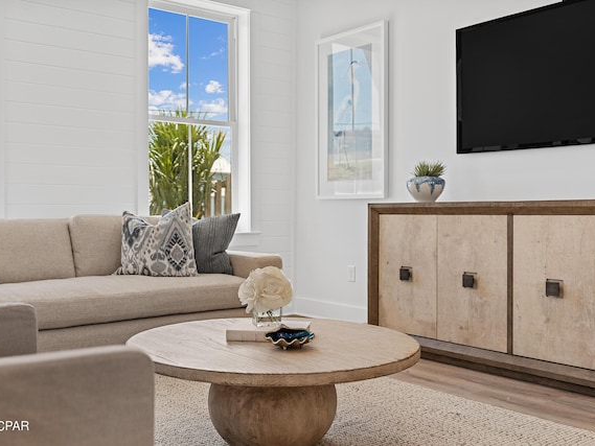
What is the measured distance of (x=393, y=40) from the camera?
14.8 ft

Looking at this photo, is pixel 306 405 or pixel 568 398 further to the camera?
pixel 568 398

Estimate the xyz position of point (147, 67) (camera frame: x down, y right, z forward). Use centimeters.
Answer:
(-110, -106, 454)

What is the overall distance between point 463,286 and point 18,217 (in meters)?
2.70

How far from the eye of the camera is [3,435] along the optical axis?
1089mm

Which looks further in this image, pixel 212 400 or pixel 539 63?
pixel 539 63

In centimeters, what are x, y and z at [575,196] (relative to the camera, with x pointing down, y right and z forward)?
(-14, 150, 349)

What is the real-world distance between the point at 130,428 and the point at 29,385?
0.20 m

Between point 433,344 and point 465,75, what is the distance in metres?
1.65

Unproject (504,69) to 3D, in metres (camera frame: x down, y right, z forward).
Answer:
(-0.89, 1.20, 3.75)

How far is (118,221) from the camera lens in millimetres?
3934

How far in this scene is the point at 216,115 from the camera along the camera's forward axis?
5081 mm

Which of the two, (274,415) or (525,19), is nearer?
(274,415)

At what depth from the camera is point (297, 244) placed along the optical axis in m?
5.36

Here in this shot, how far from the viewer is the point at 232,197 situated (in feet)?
17.0

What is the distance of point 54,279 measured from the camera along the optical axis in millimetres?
3548

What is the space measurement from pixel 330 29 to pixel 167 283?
263 cm

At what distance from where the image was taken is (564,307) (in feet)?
9.96

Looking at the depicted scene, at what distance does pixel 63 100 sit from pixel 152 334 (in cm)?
235

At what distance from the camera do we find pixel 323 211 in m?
5.10

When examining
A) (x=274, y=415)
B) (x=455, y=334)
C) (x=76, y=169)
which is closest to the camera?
(x=274, y=415)

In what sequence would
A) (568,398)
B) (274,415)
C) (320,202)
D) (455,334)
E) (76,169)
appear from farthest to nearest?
(320,202) > (76,169) > (455,334) > (568,398) > (274,415)

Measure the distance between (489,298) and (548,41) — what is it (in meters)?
1.44
